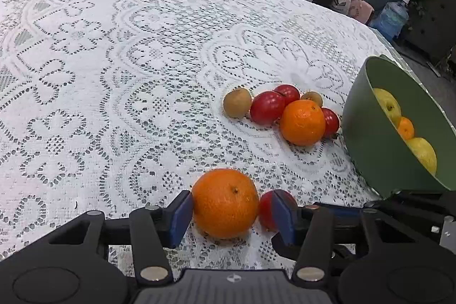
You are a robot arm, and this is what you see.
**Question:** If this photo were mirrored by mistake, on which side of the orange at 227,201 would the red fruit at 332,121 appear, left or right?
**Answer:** Left

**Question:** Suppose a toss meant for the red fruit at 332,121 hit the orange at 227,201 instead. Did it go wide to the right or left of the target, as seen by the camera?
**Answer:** Left

